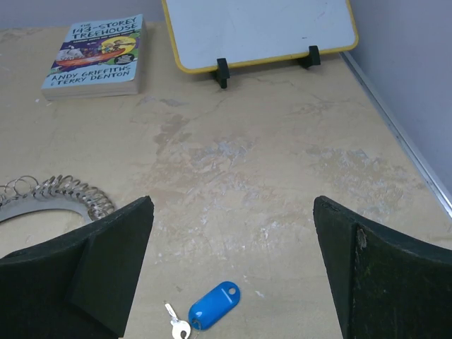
Prompt: To narrow the gap between the book and the blue key at <222, 299> by nudging only the blue key at <222, 299>, which side of the blue key at <222, 299> do you touch, left or right, in the camera's view?
Response: Right.

Prompt: If the book were dragged vertically to the bottom of the photo, would the bottom-left quarter contain it?
Response: Yes.

Prompt: If the two objects were slid sideways until they lined up along the camera's line of sight, which would be blocked from view, the book or the blue key at <222, 299>?
Response: The book.

Prompt: In OpenGL-style texture coordinates with v = 0 at the bottom of the image, which has the smaller v, the blue key at <222, 299> or the book?
Response: The blue key.

